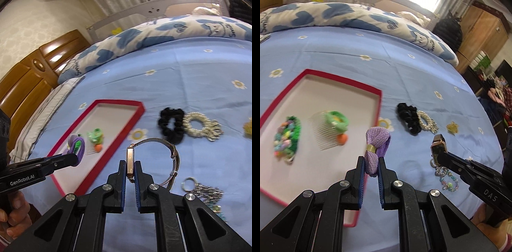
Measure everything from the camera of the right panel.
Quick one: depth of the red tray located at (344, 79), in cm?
28.0 cm
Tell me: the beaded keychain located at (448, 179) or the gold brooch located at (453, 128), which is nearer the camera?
the beaded keychain
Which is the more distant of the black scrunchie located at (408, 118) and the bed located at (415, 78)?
the bed
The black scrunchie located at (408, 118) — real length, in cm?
8.8 cm
